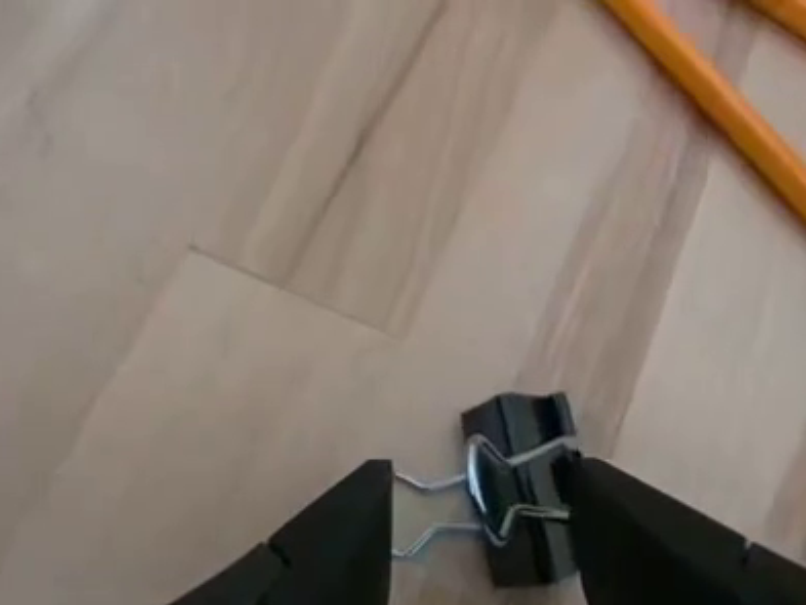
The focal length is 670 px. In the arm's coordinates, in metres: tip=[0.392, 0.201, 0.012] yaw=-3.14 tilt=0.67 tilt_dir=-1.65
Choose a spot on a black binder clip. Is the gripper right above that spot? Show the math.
Black binder clip: at (515, 503)
Where the gripper would land: (467, 495)
Gap right in the picture ≈ 0.008 m
Gap up in the picture ≈ -0.002 m
Picture right, in the arm's axes = (cos(yaw), sin(yaw)) = (cos(-3.14), sin(-3.14)) = (-1.000, -0.002)
Picture up, in the arm's axes = (-sin(yaw), cos(yaw)) = (0.002, -1.000)
Move = gap right · picture right + gap up · picture up = 0.008 · (-1.000, -0.002) + (-0.002) · (0.002, -1.000) = (-0.008, 0.002) m
Goal = tip + move = (0.392, 0.201) + (-0.008, 0.002) = (0.384, 0.203) m
Length of the move = √((-0.008)² + 0.002²) = 0.008 m
Lined up (within 0.02 m)? 0.008 < 0.02, so yes
